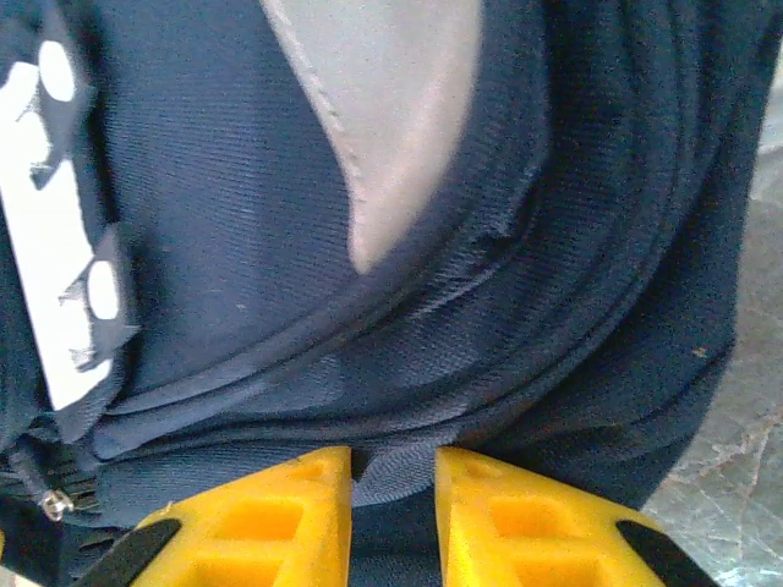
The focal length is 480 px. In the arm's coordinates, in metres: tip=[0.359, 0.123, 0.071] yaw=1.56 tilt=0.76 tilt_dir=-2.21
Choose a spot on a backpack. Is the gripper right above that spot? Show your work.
Backpack: pixel (400, 229)
Going straight down, the gripper lands at: (398, 469)
Gap right in the picture ≈ 0.011 m
Gap up in the picture ≈ 0.045 m
Picture right, in the arm's axes = (cos(yaw), sin(yaw)) = (cos(1.56), sin(1.56)) = (0.011, 1.000)
Picture up, in the arm's axes = (-sin(yaw), cos(yaw)) = (-1.000, 0.011)
Move = gap right * picture right + gap up * picture up = 0.011 * (0.011, 1.000) + 0.045 * (-1.000, 0.011) = (-0.045, 0.011) m
New position = tip + move = (0.359, 0.123) + (-0.045, 0.011) = (0.314, 0.134) m
Distance to move = sqrt((-0.045)^2 + 0.011^2) = 0.046 m
Lined up (within 0.02 m)? 0.046 >= 0.02, so no
